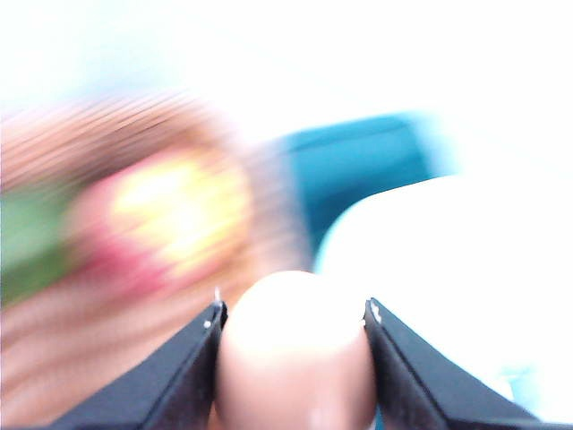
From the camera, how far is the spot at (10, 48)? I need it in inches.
Approx. 11.2 inches

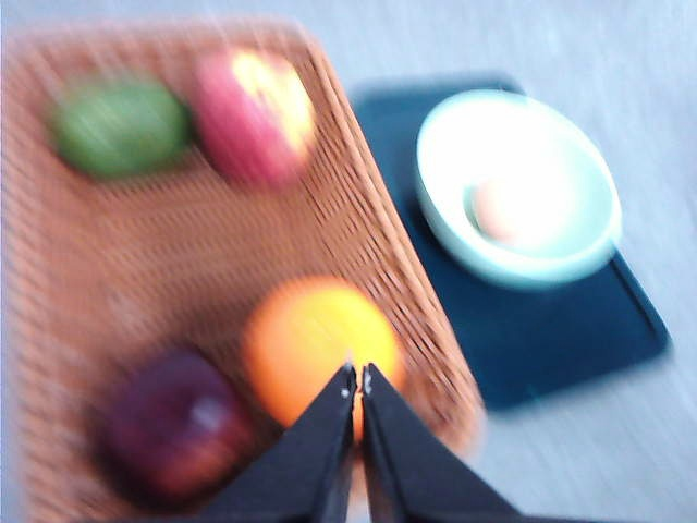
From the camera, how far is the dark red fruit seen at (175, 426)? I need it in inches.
Approx. 8.1 inches

